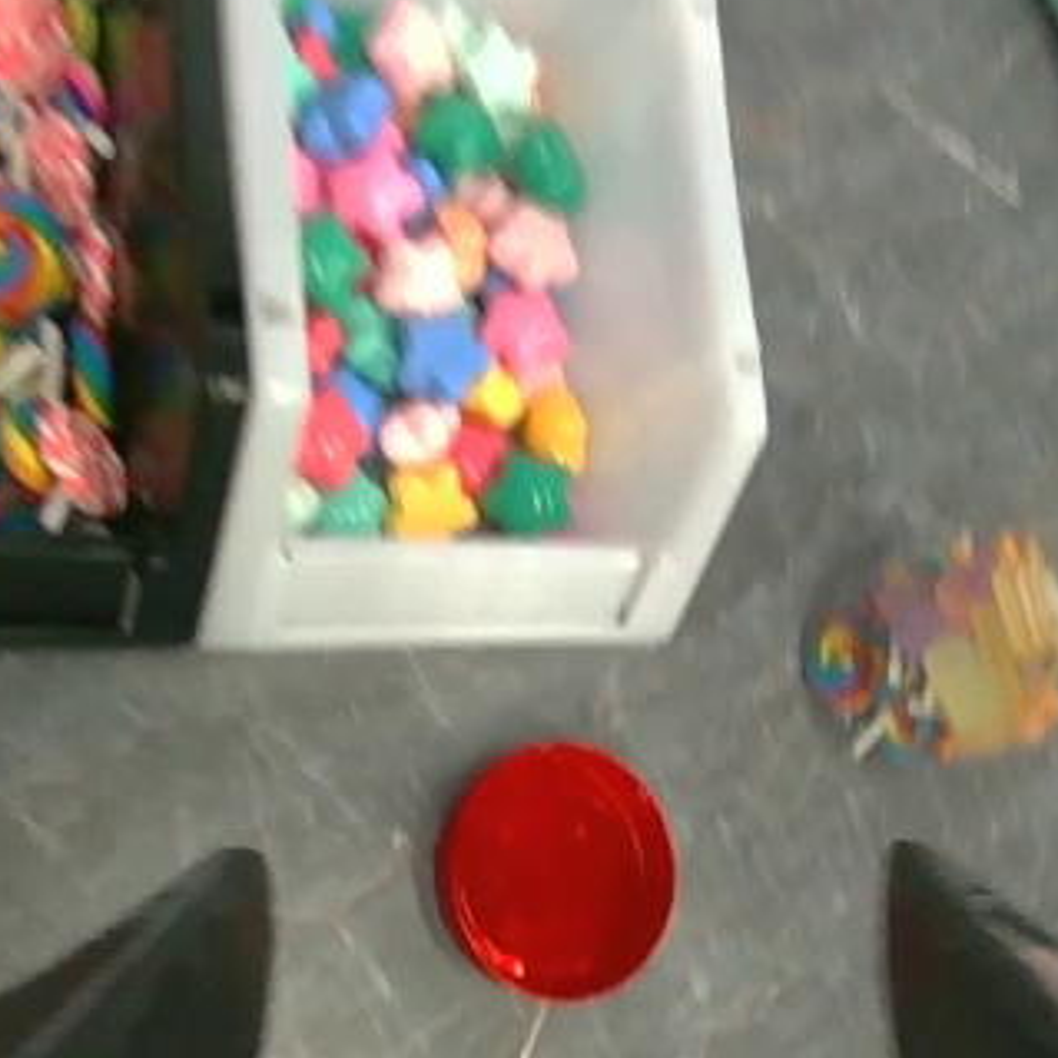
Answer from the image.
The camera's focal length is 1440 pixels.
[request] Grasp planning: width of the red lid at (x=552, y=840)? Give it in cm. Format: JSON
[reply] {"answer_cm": 6.3}
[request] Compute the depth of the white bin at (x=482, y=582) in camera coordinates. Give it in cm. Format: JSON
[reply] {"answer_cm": 32.8}
